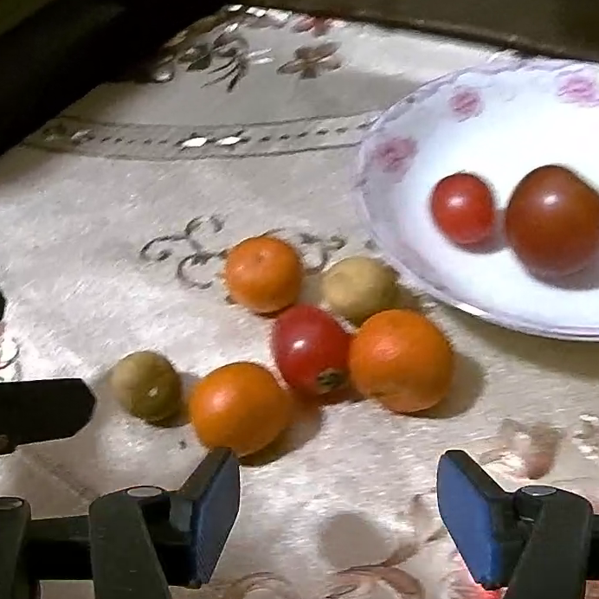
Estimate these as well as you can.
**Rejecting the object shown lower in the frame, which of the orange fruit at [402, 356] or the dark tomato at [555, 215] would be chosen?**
the dark tomato

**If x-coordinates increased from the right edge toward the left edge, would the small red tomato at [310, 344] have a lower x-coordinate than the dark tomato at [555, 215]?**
no

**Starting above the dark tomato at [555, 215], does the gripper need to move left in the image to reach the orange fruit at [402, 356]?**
yes

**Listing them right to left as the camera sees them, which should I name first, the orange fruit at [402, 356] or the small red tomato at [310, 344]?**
the orange fruit

